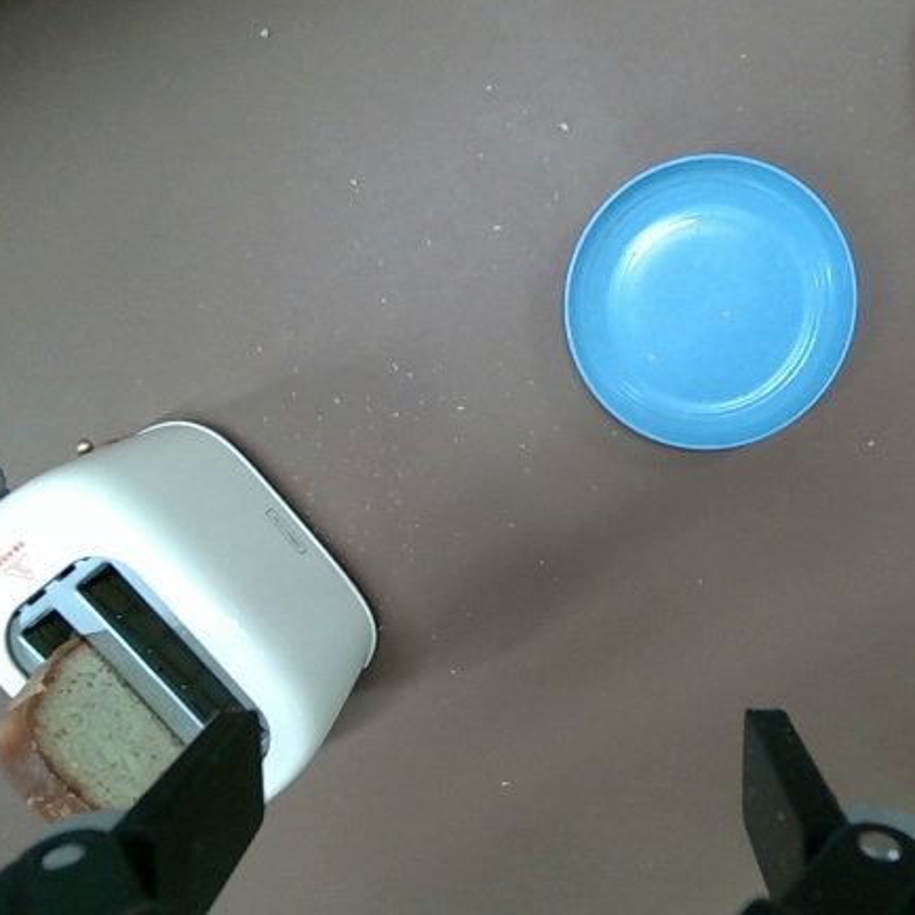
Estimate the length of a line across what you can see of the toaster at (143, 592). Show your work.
Real size: about 21.2 cm
Edges: (33, 482), (308, 757)
Size in pixels = sqrt((308 - 33)^2 + (757 - 482)^2) = 389 px
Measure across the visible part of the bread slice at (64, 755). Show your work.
Real size: about 7.3 cm
Edges: (25, 795), (131, 689)
Size in pixels = sqrt((131 - 25)^2 + (795 - 689)^2) = 150 px
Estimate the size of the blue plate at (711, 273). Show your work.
Real size: about 19.7 cm
Edges: (710, 154), (710, 448)
Size in pixels = 448 - 154 = 294 px
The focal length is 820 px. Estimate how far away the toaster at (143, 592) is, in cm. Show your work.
Depth = focal length * real size / size in pixels = 820 * 21.2 / 389 = 44.7 cm
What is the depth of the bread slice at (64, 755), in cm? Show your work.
Depth = focal length * real size / size in pixels = 820 * 7.3 / 150 = 39.9 cm
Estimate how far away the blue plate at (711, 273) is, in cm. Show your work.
Depth = focal length * real size / size in pixels = 820 * 19.7 / 294 = 54.9 cm
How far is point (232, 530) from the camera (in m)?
0.503
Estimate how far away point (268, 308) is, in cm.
57.0
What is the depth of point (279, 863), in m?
0.642
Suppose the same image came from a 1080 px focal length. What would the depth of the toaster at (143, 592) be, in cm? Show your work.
Depth = focal length * real size / size in pixels = 1080 * 21.2 / 389 = 58.9 cm
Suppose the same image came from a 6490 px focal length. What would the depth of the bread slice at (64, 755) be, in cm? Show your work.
Depth = focal length * real size / size in pixels = 6490 * 7.3 / 150 = 315.8 cm
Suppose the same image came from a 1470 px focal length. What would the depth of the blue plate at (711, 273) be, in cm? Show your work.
Depth = focal length * real size / size in pixels = 1470 * 19.7 / 294 = 98.5 cm
